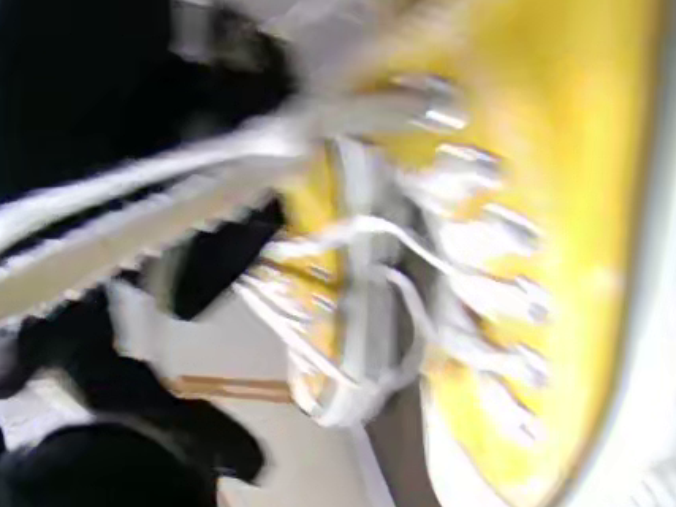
Query: Give me the depth of the point at column 110, row 51. Give it in millimeters.
Result: 224
Query: What's the camera's distance to the point at column 94, row 57? Give it in millimeters.
Result: 222
Query: From the camera, how far is the point at column 288, row 422? Give it in millimeters.
Result: 578
Query: Can you estimate how far the point at column 288, row 422 is from the point at column 94, row 57? Give it in millimeters.
Result: 392
Query: Find the depth of the point at column 281, row 495. Give it in millimeters.
Result: 538
Query: How much distance separates the camera from the point at column 265, row 406? Give it in millimeters.
Result: 586
Query: From the camera, how far is the point at column 271, row 86? Give it in millimeters.
Result: 246
